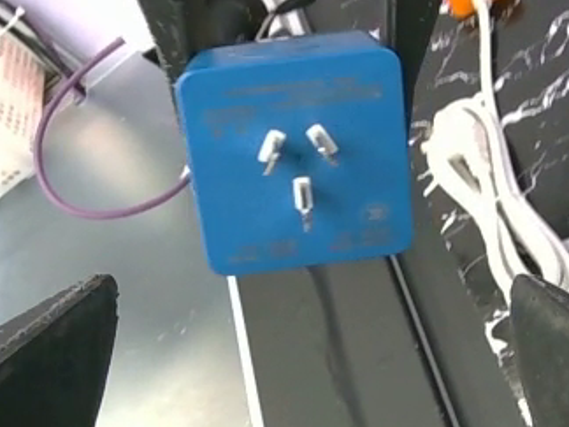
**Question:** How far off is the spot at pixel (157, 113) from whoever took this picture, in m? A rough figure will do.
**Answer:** approx. 0.73 m

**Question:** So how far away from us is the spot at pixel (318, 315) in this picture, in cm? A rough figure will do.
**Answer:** approx. 48 cm

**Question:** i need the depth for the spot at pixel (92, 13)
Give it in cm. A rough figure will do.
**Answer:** approx. 82 cm

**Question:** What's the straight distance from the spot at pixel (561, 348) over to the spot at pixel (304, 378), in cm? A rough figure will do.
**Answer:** approx. 36 cm

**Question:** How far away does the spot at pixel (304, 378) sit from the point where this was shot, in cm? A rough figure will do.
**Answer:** approx. 46 cm

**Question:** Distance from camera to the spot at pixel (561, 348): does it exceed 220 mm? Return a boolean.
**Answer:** false

